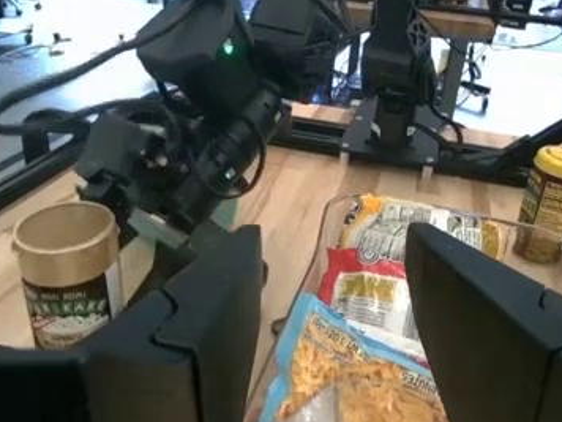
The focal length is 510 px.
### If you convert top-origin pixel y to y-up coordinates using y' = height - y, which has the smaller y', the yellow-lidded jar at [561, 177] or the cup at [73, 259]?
the cup

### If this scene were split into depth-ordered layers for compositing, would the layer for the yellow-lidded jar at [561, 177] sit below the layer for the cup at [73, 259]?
yes

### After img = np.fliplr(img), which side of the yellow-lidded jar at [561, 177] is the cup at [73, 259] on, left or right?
right

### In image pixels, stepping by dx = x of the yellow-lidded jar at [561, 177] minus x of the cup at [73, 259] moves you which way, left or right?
right

